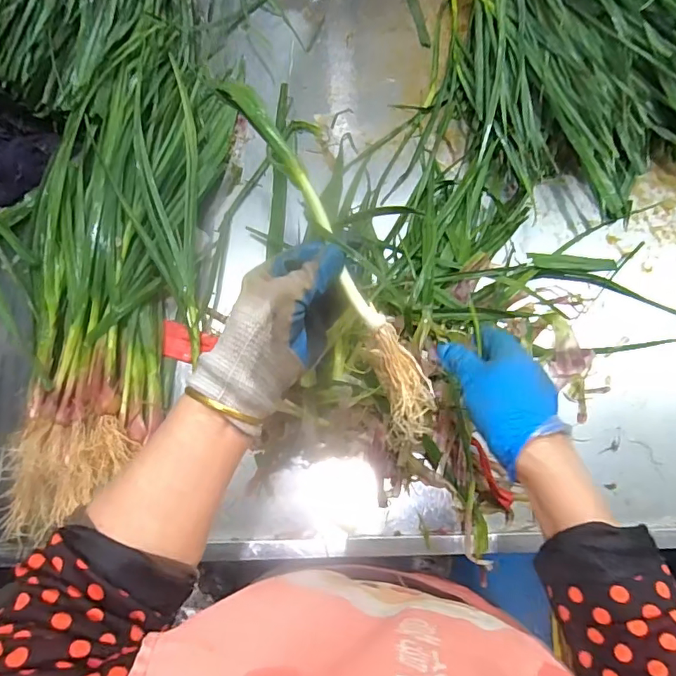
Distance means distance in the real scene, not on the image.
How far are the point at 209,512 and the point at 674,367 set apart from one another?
53.8 centimetres

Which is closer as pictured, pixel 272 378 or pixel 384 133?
pixel 272 378

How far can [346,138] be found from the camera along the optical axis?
0.680 m

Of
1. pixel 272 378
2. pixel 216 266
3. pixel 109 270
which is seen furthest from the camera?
pixel 216 266

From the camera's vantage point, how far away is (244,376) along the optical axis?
0.344 metres

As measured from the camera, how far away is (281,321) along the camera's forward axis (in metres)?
0.347

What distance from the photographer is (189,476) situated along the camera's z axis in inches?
12.71

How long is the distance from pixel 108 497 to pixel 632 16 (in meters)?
0.753

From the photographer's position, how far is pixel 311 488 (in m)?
0.538

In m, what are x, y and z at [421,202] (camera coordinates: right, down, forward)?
(0.105, -0.169, 0.614)

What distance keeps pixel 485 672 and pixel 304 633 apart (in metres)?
0.100

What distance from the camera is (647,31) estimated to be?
0.586 m

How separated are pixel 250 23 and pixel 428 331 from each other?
57.4cm

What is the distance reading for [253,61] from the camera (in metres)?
0.727

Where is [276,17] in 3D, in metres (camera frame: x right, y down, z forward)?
(-0.094, -0.491, 0.753)

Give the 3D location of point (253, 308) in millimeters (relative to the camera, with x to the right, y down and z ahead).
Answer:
(-60, -21, 346)

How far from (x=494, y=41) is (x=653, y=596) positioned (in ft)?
2.116

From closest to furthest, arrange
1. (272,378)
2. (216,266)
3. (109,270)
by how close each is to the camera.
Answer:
(272,378) < (109,270) < (216,266)

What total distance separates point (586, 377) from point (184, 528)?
46.6cm

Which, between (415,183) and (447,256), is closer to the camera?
(447,256)

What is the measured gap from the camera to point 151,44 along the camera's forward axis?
65.7 cm

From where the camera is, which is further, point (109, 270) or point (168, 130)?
point (168, 130)

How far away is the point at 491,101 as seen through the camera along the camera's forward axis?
61.8 centimetres
